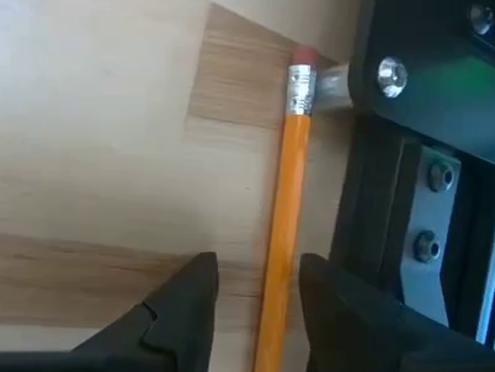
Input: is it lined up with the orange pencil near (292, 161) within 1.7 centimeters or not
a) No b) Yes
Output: a)
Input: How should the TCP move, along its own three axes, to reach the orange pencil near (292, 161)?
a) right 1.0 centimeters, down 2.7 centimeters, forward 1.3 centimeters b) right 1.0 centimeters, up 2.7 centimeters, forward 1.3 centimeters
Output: b)
